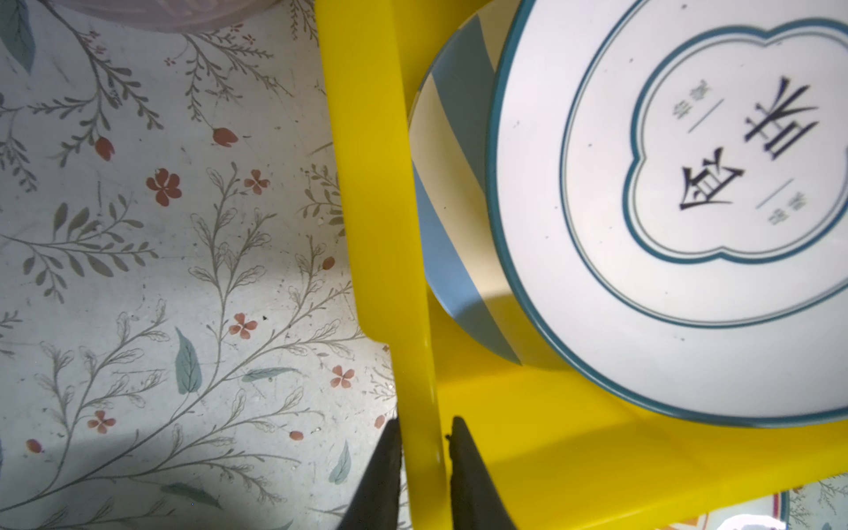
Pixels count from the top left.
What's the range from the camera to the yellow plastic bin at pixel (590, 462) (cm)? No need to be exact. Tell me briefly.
About 12 cm.

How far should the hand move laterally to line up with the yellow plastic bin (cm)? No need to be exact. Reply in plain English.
7 cm to the right to line up with the yellow plastic bin.

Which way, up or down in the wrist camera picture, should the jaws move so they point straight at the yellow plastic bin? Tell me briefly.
In the picture, down.

